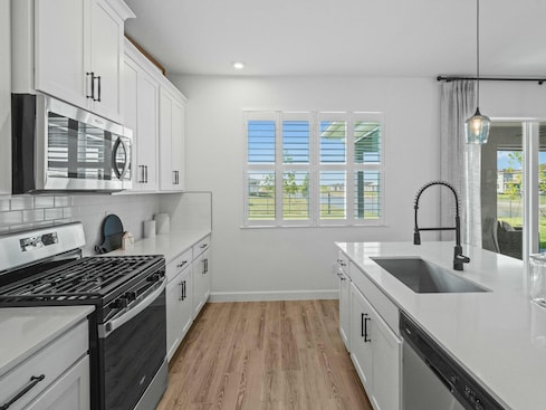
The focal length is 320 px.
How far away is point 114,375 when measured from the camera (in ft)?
4.89

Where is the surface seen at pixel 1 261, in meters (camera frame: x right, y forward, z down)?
(-1.24, 1.54, 0.26)

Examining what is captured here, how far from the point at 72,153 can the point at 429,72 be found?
3.79 metres

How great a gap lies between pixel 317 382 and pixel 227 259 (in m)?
1.98

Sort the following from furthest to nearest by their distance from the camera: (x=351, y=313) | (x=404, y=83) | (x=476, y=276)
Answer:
1. (x=404, y=83)
2. (x=351, y=313)
3. (x=476, y=276)

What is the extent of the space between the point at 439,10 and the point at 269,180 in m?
2.38

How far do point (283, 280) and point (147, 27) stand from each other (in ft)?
9.82

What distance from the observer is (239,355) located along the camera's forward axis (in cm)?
268

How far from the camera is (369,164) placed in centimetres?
393

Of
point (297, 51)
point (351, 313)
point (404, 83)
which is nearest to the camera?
point (351, 313)

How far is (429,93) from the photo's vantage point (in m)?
3.87

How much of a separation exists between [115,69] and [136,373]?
1790 mm

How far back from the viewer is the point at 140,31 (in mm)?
2849

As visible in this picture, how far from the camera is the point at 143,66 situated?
8.67 feet

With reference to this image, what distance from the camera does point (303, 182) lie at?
3.95m

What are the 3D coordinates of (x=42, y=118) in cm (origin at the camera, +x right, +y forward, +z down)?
(-96, 137, -36)

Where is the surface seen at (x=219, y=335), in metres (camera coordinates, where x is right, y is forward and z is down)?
(-0.49, 3.05, 1.21)

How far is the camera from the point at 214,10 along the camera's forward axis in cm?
247

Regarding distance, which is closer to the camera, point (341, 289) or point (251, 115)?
point (341, 289)

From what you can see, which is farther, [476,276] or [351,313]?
[351,313]

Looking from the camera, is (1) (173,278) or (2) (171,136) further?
(2) (171,136)

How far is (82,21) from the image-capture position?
5.52 ft

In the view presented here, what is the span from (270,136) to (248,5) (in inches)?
65.9
